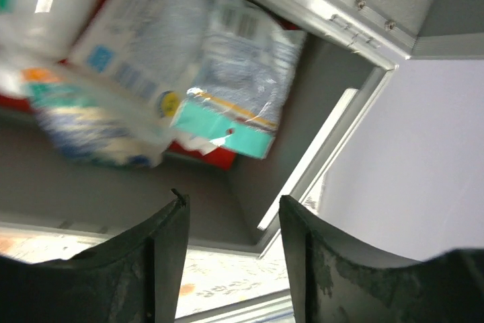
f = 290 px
[INFO] range to the teal-edged packet from gripper tips: 73 millimetres.
